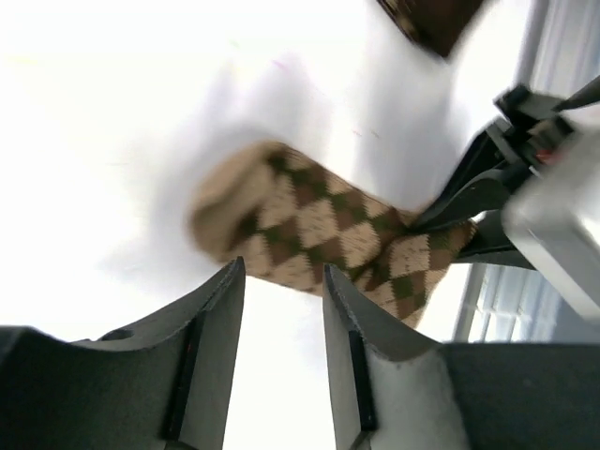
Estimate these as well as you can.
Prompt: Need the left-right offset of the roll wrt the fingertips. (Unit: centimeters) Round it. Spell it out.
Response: Right two centimetres.

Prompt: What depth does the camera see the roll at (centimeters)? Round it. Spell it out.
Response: Twenty-three centimetres.

